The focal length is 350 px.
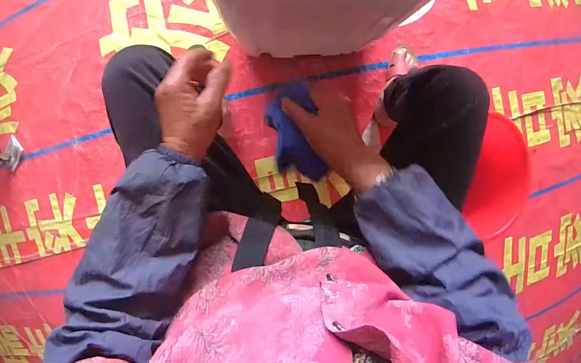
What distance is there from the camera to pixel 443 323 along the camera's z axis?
21.0cm

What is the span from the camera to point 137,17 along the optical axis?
2.883 ft

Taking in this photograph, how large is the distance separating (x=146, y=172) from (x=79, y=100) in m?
0.821

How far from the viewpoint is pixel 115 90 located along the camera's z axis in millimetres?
435

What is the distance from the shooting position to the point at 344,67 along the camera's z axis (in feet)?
3.197

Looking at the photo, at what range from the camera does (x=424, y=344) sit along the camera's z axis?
0.216 metres

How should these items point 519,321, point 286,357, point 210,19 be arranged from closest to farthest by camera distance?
point 286,357 < point 519,321 < point 210,19

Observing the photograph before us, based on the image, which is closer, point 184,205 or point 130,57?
point 184,205

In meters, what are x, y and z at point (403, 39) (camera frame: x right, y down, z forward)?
(0.349, -0.415, 0.936)

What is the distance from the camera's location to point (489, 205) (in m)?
0.744

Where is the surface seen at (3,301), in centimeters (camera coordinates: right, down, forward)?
(-120.1, 53.9, 103.0)

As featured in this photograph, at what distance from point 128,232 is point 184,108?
0.447 feet

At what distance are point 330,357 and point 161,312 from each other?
21.0cm

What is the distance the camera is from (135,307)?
298mm

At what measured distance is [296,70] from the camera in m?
0.990

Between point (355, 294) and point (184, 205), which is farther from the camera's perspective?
point (184, 205)

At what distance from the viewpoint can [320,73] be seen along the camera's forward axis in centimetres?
99.3

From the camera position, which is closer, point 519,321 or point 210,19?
point 519,321

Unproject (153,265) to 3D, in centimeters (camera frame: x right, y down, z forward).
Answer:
(-13.3, 8.4, 31.5)

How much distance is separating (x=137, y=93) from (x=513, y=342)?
510 mm

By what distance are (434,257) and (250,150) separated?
71.2cm

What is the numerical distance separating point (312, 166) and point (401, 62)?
24.15 inches

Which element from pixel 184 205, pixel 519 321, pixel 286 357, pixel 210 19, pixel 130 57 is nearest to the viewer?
pixel 286 357
